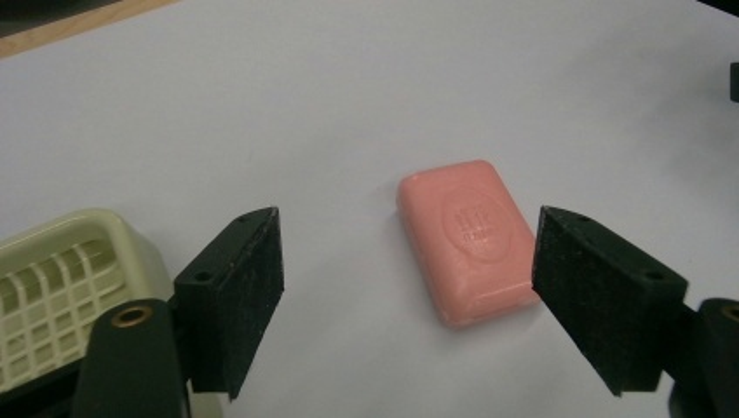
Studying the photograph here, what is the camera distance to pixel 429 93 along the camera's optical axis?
266 millimetres

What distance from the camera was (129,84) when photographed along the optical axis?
0.266 meters

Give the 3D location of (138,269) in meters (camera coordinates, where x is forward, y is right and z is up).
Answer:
(0.156, -0.096, -0.025)

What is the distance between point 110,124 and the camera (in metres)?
0.244

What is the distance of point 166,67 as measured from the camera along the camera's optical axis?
10.89 inches

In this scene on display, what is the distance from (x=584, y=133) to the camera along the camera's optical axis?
0.815 feet

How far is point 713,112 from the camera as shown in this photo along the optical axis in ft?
0.859

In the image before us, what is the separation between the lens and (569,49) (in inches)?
11.76

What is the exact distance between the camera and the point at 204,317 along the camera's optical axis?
0.215 feet

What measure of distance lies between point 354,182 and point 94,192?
0.149m

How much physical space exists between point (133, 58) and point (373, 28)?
0.610 feet

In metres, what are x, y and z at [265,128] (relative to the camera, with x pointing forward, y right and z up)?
(0.245, -0.067, 0.053)

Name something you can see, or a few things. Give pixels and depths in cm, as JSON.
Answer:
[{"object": "soap dish", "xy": [67, 291], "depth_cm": 16.7}, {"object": "soap bar", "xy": [469, 241], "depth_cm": 17.1}]

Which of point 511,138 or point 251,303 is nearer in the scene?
point 251,303

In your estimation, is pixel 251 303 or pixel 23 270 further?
pixel 23 270

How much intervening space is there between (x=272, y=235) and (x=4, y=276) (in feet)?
0.510

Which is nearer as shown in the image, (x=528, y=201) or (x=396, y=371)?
(x=396, y=371)

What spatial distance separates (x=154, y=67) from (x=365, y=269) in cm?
22.3
